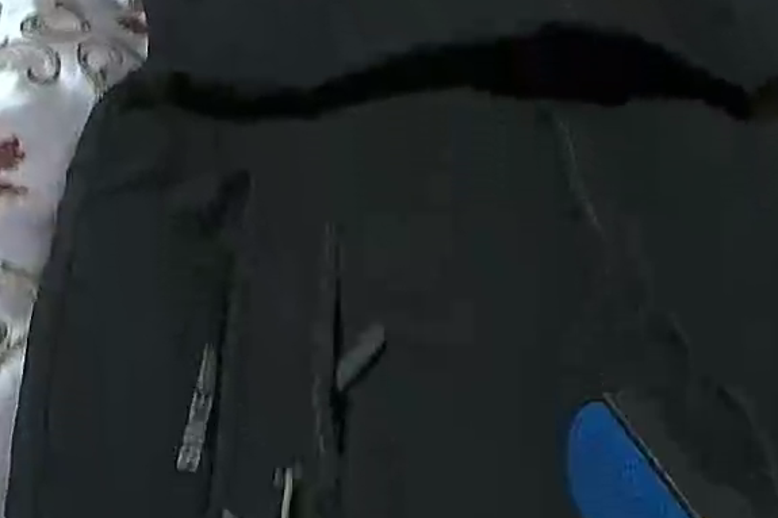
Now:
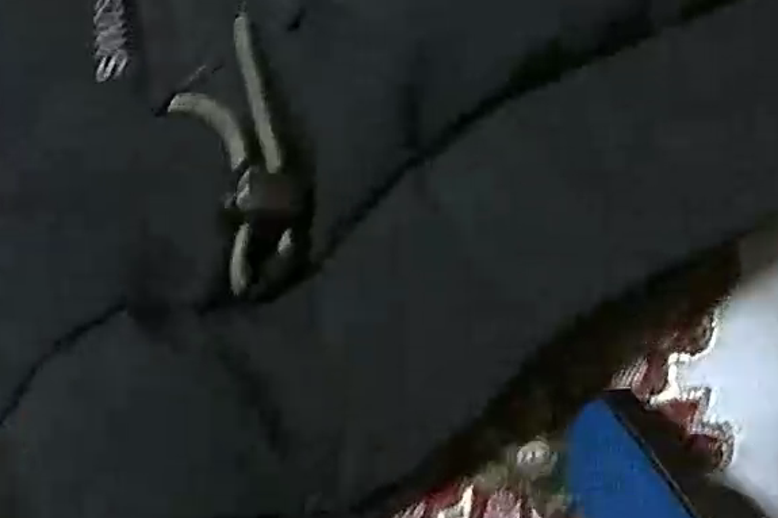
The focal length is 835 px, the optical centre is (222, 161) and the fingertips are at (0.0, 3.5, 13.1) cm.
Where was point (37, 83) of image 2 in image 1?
[129, 436]
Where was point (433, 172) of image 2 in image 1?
out of view
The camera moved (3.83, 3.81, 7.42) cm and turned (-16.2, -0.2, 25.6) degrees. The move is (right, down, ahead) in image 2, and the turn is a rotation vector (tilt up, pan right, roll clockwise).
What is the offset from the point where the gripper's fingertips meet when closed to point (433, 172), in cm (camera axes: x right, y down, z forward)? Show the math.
Same point in image 1: out of view, so can't triangulate
Depth ≈ 11.2 cm
Right of the camera = (x - centre x) × depth / focal length = (433 - 222) × 11.2 / 835 = 2.8 cm
Down from the camera = (y - centre y) × depth / focal length = (172 - 161) × 11.2 / 835 = 0.1 cm
Offset = (right, down, depth) - fingertips = (2.8, 0.1, 11.2) - (0.0, 3.5, 13.1) = (2.8, -3.4, -1.9) cm
Between the fingers? no
